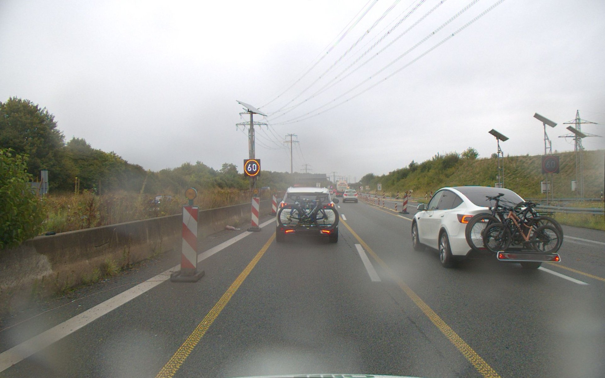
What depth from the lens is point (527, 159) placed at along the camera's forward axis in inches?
2904

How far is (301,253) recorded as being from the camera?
1227 centimetres

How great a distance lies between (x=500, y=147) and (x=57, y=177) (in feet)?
172

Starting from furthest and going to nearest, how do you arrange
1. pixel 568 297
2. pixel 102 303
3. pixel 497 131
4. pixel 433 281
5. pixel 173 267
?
pixel 497 131
pixel 173 267
pixel 433 281
pixel 568 297
pixel 102 303

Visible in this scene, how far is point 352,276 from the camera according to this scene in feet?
29.6

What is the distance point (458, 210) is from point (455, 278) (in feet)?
5.19

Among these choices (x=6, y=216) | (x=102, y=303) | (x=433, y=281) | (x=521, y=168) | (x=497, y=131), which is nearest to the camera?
(x=6, y=216)

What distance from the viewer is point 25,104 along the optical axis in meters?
62.9

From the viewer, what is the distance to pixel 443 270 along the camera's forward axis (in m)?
9.74

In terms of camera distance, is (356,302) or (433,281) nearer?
(356,302)

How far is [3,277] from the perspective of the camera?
610 cm

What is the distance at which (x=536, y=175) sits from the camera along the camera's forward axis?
67779 millimetres

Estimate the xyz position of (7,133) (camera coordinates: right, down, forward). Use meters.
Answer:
(-34.72, -5.81, 58.85)

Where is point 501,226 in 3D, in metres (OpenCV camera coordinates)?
(3.36, 0.67, 8.81)

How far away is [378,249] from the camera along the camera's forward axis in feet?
43.6

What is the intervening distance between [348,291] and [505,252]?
9.77ft

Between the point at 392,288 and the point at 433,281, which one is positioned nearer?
the point at 392,288

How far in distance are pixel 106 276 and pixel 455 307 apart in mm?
5626

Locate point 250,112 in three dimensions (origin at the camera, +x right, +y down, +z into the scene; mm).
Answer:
(-3875, -4788, 34671)

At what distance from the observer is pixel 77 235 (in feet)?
26.2

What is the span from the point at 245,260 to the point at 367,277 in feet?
9.93

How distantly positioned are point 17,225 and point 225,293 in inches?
112

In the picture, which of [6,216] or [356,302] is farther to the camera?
[356,302]
